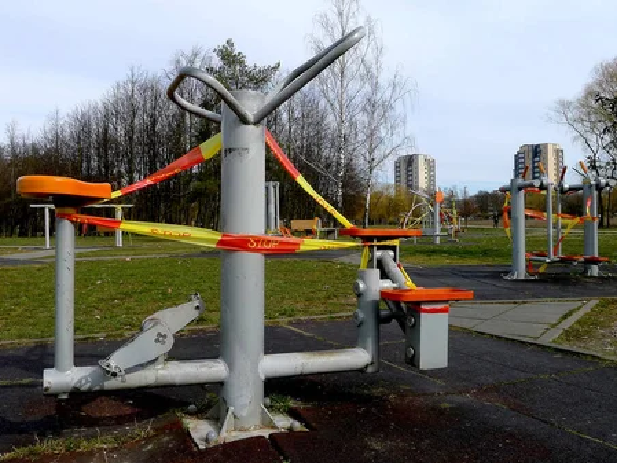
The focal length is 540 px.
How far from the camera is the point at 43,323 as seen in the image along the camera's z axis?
5.00m

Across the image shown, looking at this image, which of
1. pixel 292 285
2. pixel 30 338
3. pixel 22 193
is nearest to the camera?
pixel 22 193

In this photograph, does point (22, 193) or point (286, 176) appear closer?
point (22, 193)

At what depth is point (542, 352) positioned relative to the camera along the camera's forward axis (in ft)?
13.2

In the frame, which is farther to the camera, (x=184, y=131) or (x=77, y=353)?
(x=184, y=131)

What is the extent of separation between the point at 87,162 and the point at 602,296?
37.0 meters

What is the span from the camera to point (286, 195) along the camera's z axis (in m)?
38.1

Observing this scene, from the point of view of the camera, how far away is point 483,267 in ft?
38.6

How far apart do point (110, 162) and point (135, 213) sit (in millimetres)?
4352

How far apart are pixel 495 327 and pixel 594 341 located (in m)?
0.78

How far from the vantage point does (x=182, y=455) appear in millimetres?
2062

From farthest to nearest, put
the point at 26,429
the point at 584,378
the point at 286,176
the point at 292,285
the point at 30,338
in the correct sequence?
1. the point at 286,176
2. the point at 292,285
3. the point at 30,338
4. the point at 584,378
5. the point at 26,429

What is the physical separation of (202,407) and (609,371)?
2549 mm

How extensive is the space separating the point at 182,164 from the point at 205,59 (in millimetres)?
29328

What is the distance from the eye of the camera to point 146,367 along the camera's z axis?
87.5 inches

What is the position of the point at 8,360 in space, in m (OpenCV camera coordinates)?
(-2.06, 0.89, 3.59)

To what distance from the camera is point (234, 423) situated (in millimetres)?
2265

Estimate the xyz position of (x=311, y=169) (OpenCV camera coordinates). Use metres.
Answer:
(0.16, -4.13, 36.06)

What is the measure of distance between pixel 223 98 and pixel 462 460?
1679 mm

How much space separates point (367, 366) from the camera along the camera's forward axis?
2.65m

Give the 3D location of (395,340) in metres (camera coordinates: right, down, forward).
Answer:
(0.69, 0.86, 4.34)

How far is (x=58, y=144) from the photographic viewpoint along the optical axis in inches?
1542

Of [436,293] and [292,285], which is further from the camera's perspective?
[292,285]
